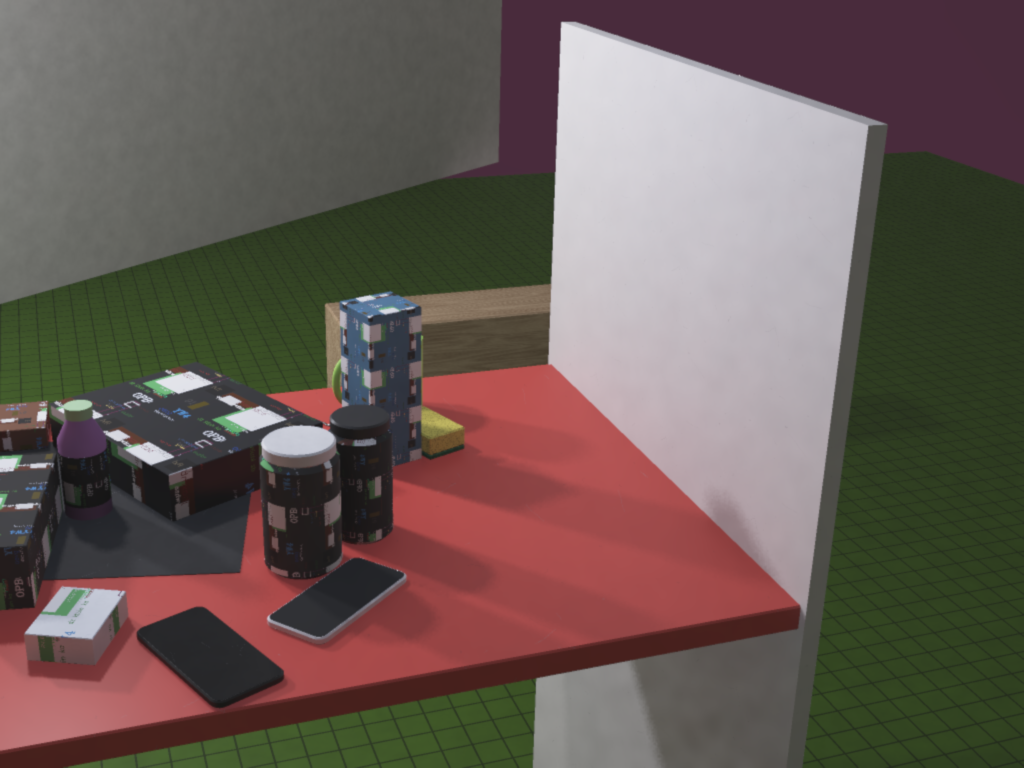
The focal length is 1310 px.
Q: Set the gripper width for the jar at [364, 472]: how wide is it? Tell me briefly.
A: To grasp the jar at [364, 472], the gripper must open about 0.06 m.
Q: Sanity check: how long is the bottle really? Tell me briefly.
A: The object referred to as the bottle is roughly 0.14 m long.
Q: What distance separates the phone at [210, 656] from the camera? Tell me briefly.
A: Seen from the camera, the phone at [210, 656] lies at a depth of 1.21 m.
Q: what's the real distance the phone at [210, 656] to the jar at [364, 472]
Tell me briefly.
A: Measured point to point, the phone at [210, 656] and the jar at [364, 472] are 0.27 m apart.
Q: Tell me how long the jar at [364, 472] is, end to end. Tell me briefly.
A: In the real world, the longest dimension of the jar at [364, 472] is about 0.15 m.
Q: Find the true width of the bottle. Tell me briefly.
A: The width across the bottle works out to 0.05 m.
